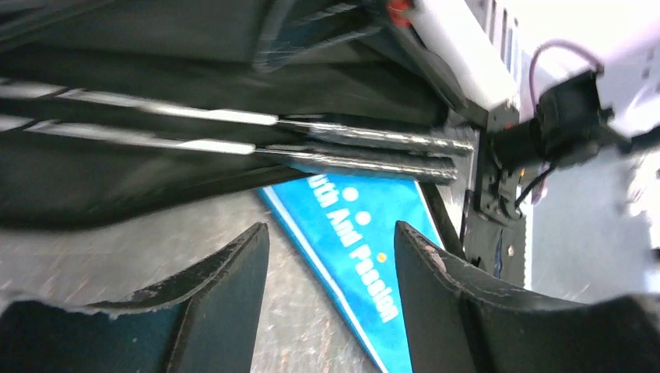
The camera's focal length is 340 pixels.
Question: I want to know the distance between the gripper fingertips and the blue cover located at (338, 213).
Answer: 14.5 centimetres.

